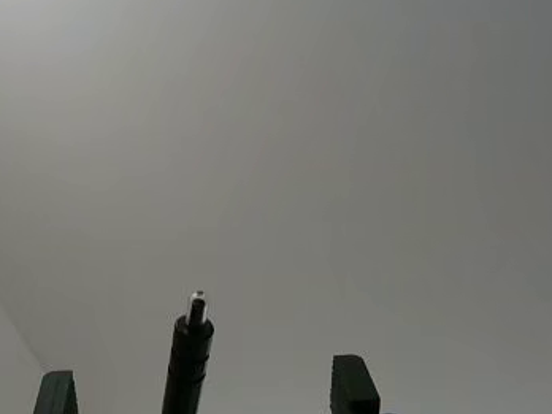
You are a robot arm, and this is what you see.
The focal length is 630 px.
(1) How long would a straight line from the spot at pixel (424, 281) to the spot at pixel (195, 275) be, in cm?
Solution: It comes to 25.9 centimeters.
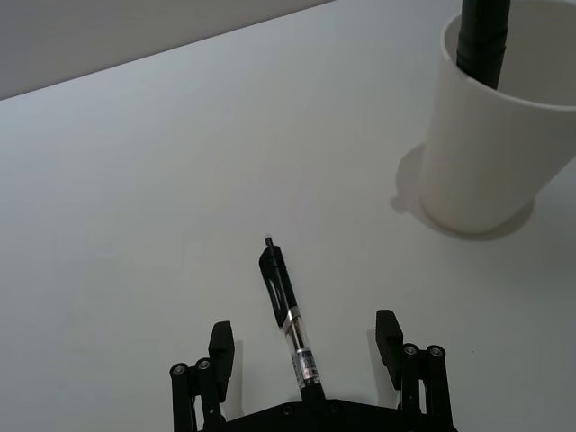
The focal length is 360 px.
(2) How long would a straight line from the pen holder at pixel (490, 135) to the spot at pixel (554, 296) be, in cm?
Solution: It comes to 11.7 centimeters.
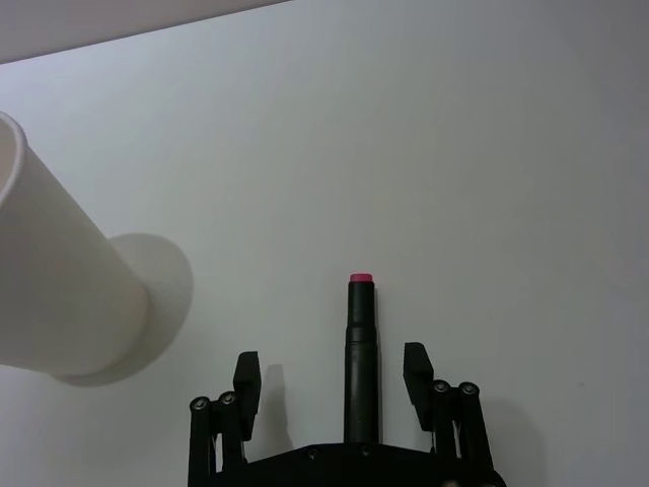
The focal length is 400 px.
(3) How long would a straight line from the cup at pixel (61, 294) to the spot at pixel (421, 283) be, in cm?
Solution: It comes to 17.7 centimeters.
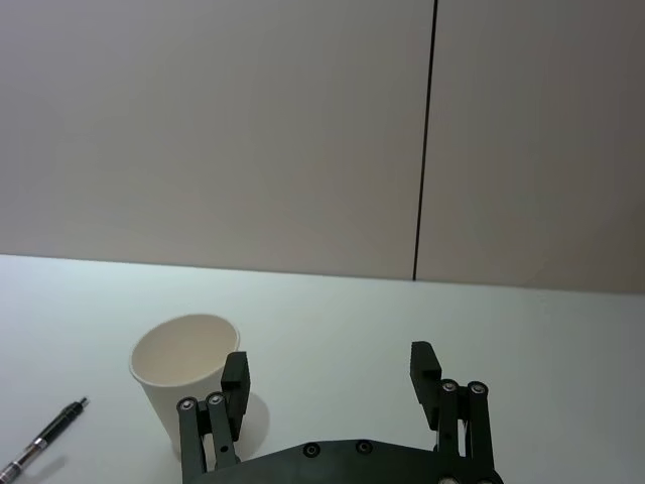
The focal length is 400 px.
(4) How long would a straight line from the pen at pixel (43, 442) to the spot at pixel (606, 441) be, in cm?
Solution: It comes to 53.8 centimeters.
